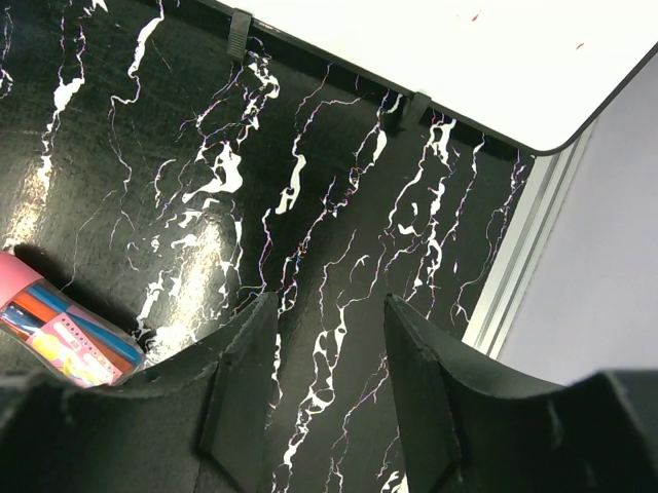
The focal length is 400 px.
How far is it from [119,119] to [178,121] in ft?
0.14

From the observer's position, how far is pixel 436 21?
283 millimetres

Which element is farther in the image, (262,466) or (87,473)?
(262,466)

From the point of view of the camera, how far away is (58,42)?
0.28 m

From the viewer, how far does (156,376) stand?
7.7 centimetres

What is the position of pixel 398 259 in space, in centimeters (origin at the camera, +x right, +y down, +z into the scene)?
(5.9, 0.8, 36.4)

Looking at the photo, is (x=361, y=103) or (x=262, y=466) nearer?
(x=361, y=103)

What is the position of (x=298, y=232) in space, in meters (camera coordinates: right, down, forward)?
(-0.029, -0.015, 0.341)

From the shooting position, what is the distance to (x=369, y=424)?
379 millimetres

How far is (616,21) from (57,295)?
44.1 cm

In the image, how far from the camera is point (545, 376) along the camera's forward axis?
392mm

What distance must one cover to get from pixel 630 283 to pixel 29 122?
0.49 m

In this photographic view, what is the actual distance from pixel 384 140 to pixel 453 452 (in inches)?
12.21

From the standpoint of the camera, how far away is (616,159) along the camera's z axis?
40.0 cm

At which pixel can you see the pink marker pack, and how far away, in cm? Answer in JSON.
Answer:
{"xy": [57, 329], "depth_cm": 27.4}

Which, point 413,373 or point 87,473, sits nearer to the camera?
point 87,473

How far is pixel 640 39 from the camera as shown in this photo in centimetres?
28.7

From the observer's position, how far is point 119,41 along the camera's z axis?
293 mm
